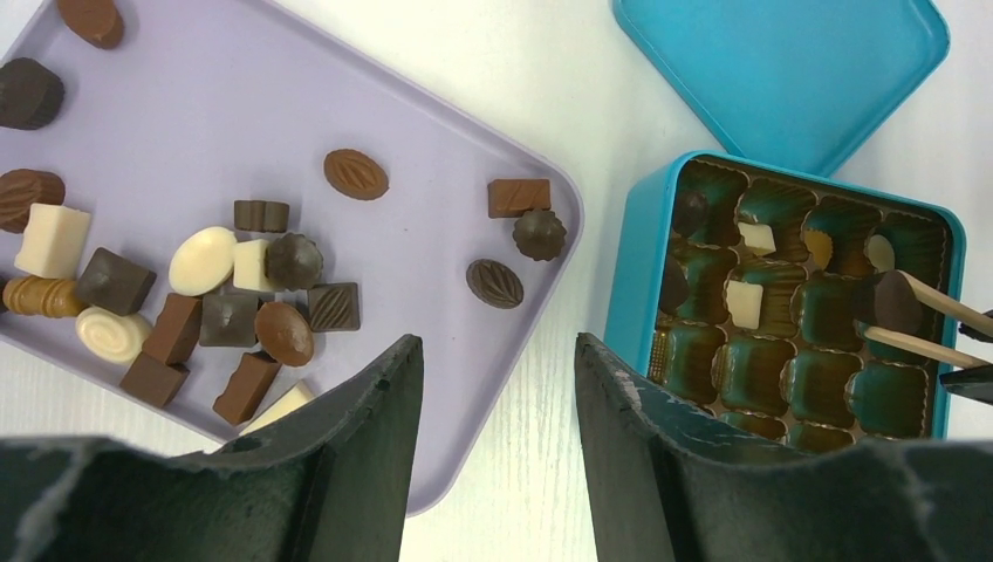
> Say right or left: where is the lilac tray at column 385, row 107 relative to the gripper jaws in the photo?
left
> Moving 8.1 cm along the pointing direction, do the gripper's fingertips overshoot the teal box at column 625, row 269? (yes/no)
no
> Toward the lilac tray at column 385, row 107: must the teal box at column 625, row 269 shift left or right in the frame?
left
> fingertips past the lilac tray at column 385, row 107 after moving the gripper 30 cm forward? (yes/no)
yes
